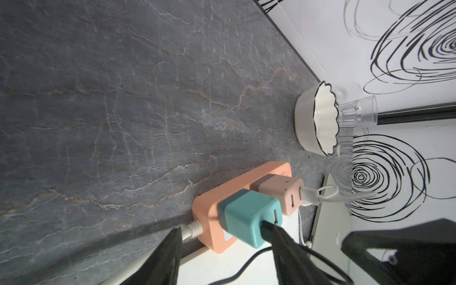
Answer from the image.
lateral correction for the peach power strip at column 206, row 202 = left
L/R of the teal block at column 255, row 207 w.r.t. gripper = right
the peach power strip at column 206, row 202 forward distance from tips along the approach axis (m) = 0.054
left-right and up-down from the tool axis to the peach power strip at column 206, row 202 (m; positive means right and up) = -0.019, -0.031
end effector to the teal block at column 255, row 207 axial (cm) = 3.5
